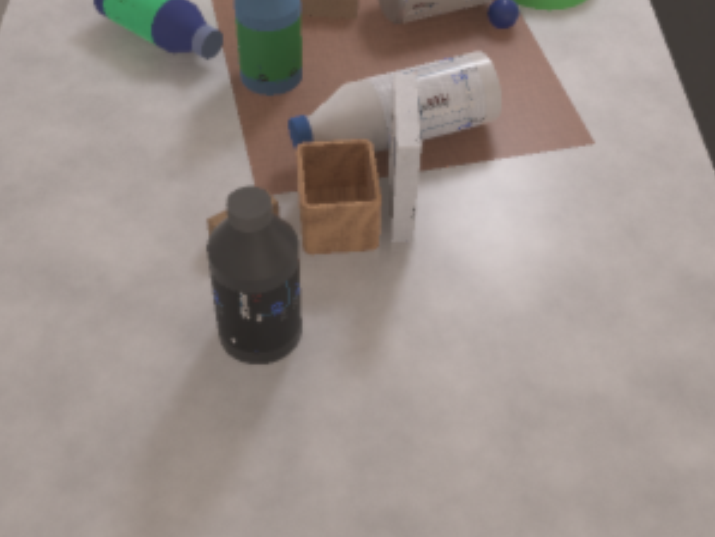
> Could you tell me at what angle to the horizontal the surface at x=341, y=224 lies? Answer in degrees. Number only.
90
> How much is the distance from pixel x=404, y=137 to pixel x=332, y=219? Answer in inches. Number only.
3.5
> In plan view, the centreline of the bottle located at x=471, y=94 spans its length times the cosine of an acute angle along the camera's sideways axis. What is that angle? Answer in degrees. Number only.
22
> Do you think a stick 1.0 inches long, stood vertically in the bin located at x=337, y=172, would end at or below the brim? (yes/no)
Yes.
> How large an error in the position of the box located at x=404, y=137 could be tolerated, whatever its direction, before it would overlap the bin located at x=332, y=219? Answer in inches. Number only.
0.4
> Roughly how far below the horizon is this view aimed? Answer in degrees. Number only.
50
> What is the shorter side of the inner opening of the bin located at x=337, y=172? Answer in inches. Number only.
2.2
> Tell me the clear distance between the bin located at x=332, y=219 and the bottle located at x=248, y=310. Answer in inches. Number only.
2.0
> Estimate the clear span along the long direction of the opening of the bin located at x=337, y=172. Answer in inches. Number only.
2.6
